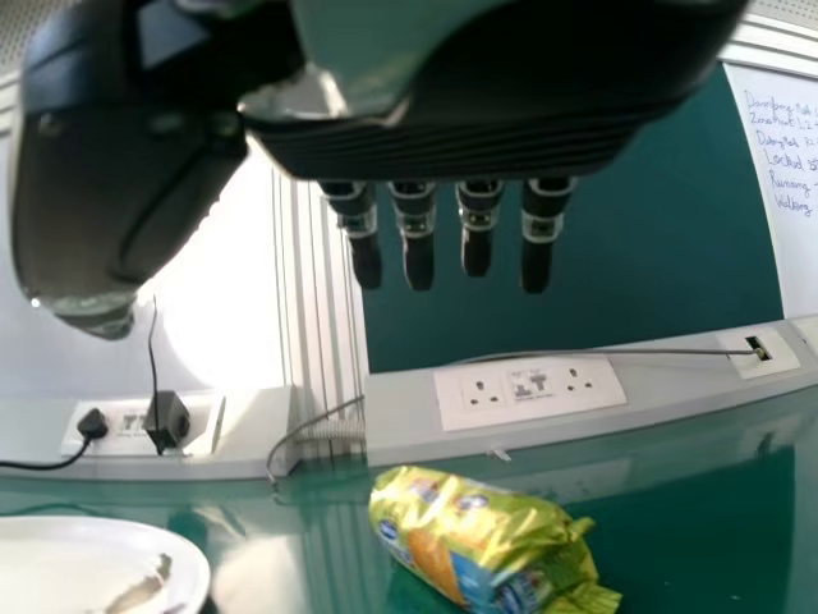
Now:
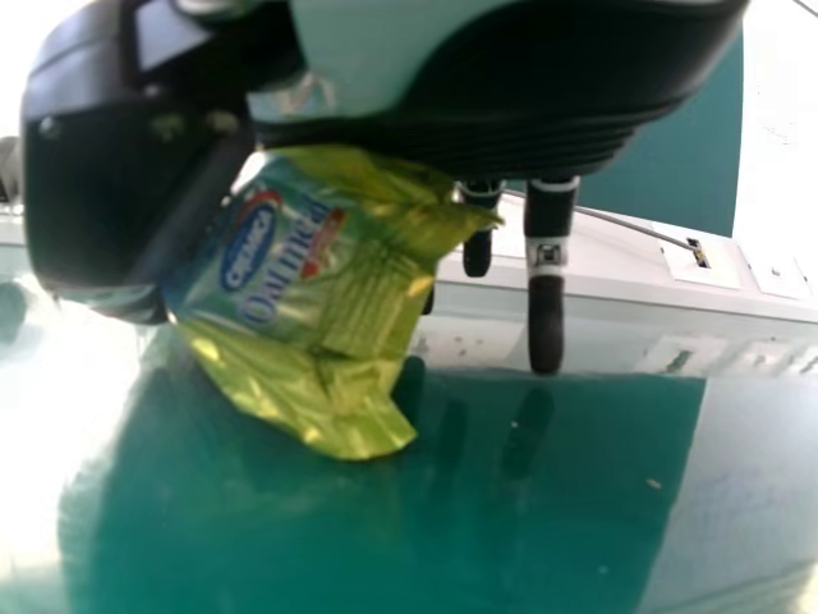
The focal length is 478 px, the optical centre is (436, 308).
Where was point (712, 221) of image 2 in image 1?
[763, 309]
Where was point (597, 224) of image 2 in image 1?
[669, 357]
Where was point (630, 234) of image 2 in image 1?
[700, 357]
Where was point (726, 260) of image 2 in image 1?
[784, 345]
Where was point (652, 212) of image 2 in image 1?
[711, 322]
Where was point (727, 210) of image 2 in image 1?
[773, 294]
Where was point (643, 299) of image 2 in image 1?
[723, 407]
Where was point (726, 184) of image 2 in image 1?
[766, 272]
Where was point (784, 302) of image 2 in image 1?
out of view
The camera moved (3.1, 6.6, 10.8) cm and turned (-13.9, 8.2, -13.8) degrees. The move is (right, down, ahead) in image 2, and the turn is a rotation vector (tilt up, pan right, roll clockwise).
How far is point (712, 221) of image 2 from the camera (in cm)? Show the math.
Match in image 1: (763, 309)
Lens distortion: too large to triangulate
Depth ≈ 58.0 cm
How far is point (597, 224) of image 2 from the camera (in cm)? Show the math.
Match in image 1: (669, 357)
Lens distortion: too large to triangulate
Depth ≈ 49.9 cm
